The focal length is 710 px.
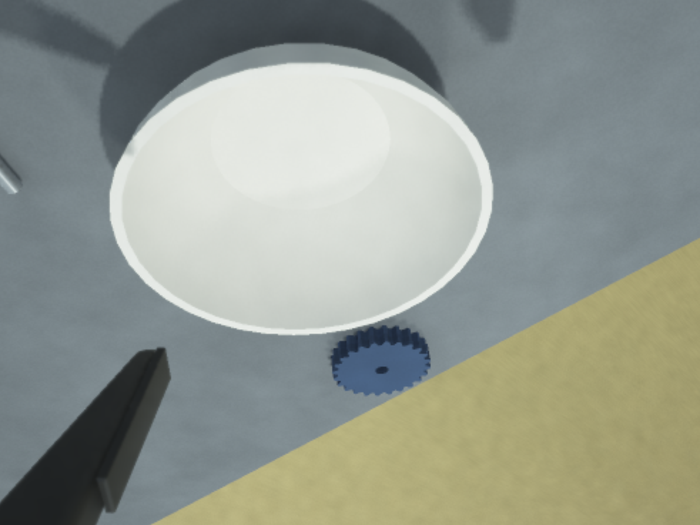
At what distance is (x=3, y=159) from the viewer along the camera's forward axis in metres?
0.223

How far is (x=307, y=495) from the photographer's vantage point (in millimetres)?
2165

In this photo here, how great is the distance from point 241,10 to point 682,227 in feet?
0.620

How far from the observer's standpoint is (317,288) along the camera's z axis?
24.5cm

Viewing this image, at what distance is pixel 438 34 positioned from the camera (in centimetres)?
20.3

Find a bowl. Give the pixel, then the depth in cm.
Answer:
(300, 191), 23.9 cm

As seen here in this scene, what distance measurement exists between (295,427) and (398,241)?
0.544 feet

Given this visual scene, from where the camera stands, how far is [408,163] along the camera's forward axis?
227mm

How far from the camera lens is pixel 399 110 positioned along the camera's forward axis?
0.694ft

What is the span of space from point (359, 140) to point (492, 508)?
2.394 meters

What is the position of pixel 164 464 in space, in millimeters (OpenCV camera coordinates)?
(-100, 109, 386)

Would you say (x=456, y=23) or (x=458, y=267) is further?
(x=458, y=267)

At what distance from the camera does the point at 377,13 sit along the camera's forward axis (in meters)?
0.197

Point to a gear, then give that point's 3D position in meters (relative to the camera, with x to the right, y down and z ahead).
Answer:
[379, 360], at (0.013, 0.043, 0.313)

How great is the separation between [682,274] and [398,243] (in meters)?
1.433

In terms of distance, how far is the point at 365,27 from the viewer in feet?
0.655

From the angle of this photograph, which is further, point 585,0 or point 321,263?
point 321,263

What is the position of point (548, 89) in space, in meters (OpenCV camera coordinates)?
(0.062, -0.054, 0.221)

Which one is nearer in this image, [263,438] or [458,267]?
[458,267]
